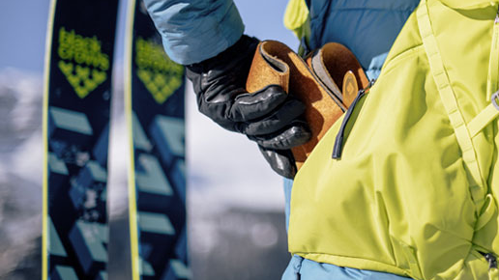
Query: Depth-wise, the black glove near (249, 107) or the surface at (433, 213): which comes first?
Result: surface at (433, 213)
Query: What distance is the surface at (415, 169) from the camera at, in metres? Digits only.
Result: 0.920
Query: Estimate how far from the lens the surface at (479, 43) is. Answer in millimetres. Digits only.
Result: 964
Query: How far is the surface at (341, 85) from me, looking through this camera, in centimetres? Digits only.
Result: 107.7
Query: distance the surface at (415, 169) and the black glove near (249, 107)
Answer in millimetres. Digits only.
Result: 248
